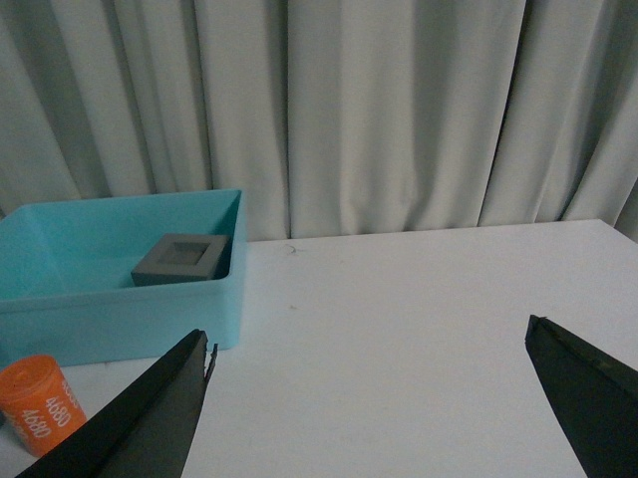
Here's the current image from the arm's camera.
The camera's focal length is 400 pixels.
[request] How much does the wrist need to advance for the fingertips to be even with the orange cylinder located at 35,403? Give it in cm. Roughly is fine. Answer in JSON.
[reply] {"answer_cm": 13}
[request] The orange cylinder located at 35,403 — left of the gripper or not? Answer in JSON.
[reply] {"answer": true}
